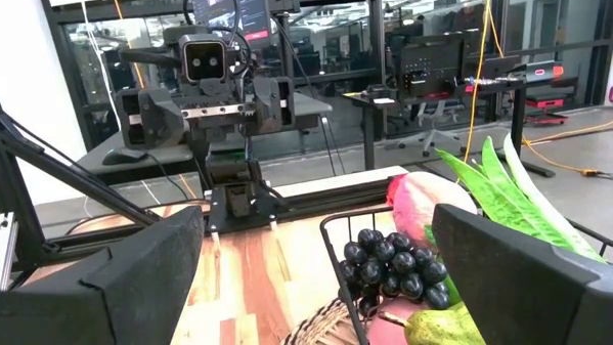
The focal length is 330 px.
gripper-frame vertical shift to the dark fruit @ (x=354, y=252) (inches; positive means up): -7
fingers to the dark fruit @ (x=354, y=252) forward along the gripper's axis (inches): 8
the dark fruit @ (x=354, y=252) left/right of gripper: right
